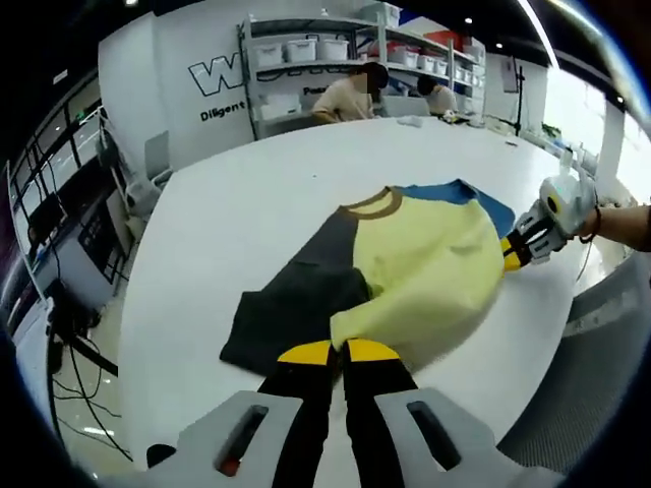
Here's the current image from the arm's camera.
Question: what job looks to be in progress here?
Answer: It looks like two grippers are folding or spreading out a garment.

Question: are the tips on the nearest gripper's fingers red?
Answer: No, the nearest gripper's fingertips are yellow.

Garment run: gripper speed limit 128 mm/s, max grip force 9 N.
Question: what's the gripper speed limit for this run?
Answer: The gripper speed limit is 128 mm/s.

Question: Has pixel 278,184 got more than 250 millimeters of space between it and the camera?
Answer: yes

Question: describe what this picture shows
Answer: A fisheye view of a gripper at a multicolored garment lying on a large table, with a second gripper at the right and people and shelves in the background.

